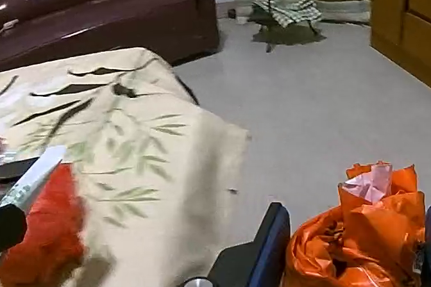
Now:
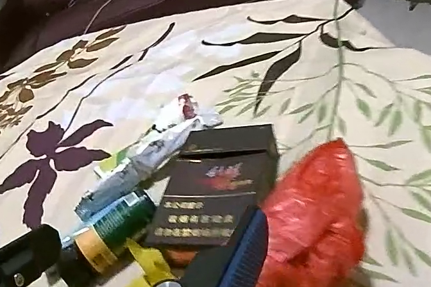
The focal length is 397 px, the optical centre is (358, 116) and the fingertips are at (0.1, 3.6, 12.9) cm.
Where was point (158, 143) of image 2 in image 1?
out of view
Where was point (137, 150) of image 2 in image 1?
out of view
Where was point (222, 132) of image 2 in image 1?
[9, 164]
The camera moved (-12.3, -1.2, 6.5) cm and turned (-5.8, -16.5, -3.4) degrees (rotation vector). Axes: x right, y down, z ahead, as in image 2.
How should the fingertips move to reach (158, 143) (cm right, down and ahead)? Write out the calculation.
Same point in image 1: out of view, so can't triangulate
Depth by eye ≈ 22.8 cm
Right of the camera ≈ -12.7 cm
Down from the camera ≈ 1.7 cm
From the fingertips = (right, down, depth) - fingertips = (-12.7, 1.7, 22.8) - (0.1, 3.6, 12.9) = (-12.8, -1.9, 9.9) cm
Between the fingers? no
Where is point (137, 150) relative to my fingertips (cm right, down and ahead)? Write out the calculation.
Same point in image 1: out of view, so can't triangulate
Depth by eye ≈ 22.3 cm
Right of the camera ≈ -14.0 cm
Down from the camera ≈ 2.2 cm
From the fingertips = (right, down, depth) - fingertips = (-14.0, 2.2, 22.3) - (0.1, 3.6, 12.9) = (-14.1, -1.4, 9.4) cm
Between the fingers? no
